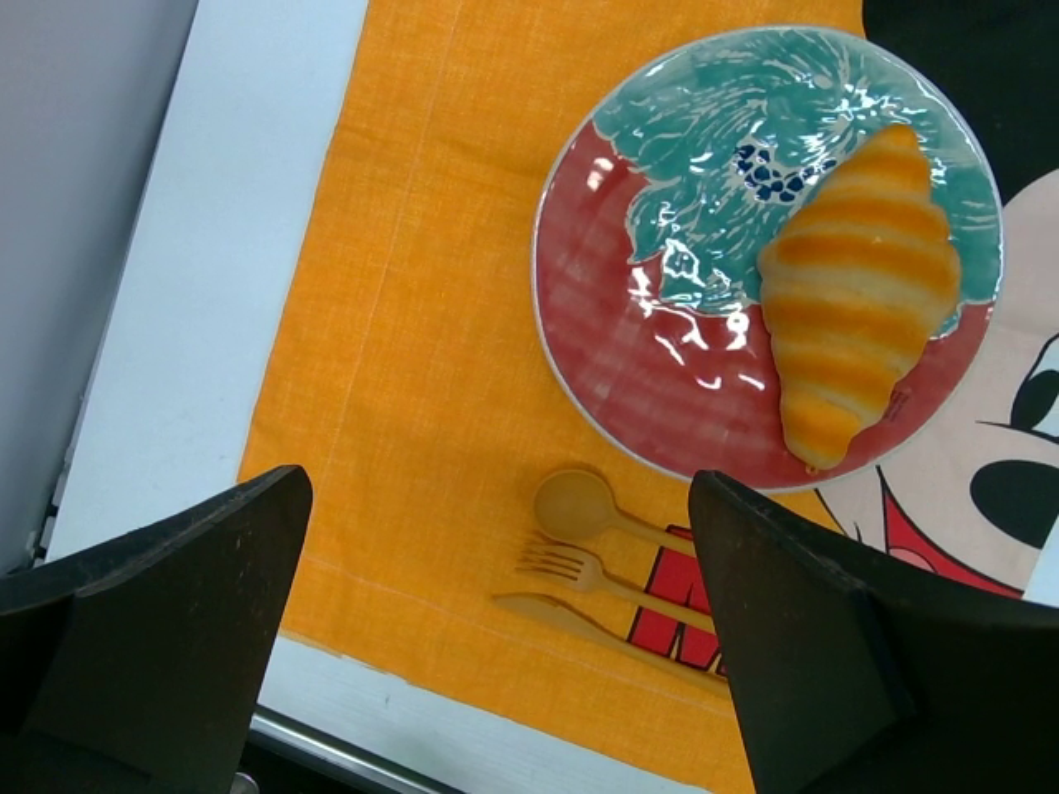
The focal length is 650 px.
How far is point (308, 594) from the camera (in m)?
0.37
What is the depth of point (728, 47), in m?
0.29
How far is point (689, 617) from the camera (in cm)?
34.4
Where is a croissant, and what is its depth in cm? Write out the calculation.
Location: (862, 265)
Edges: (783, 228), (920, 353)
Apparent size = √((920 - 783)² + (353 - 228)²) = 185 px
True size ≈ 8.0 cm
Distance = focal length · true size / apparent size = 650 · 8.0 / 185 = 28.1 cm
